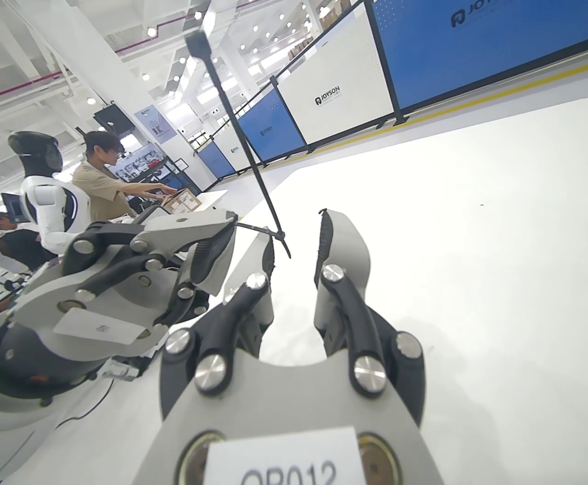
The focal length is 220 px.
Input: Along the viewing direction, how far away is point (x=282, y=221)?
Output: 0.48 metres.
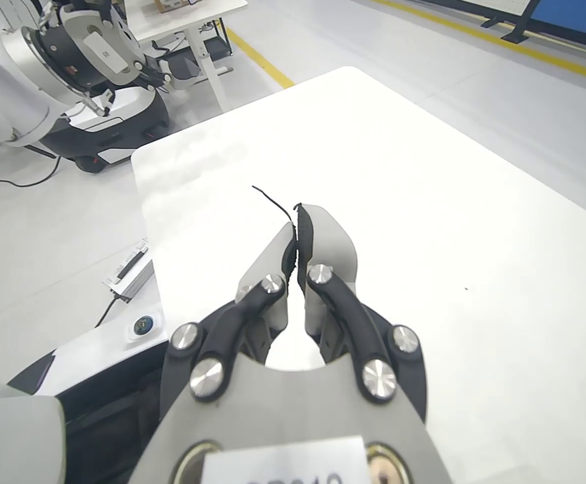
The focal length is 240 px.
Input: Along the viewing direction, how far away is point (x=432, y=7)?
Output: 1.83 metres.
